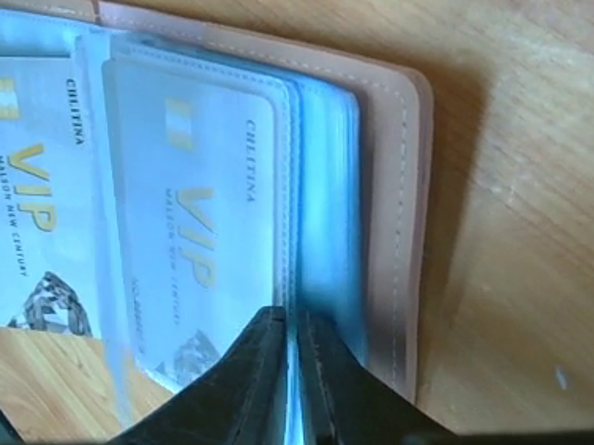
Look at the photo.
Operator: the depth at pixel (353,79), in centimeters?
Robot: about 12.9 centimeters
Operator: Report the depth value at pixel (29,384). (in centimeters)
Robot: about 27.3 centimeters
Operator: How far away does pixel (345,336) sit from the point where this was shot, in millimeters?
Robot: about 119 millimeters
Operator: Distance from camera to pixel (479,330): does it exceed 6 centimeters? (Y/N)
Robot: Y
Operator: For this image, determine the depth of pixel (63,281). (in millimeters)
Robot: about 207 millimeters
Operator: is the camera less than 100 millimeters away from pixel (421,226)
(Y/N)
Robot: N
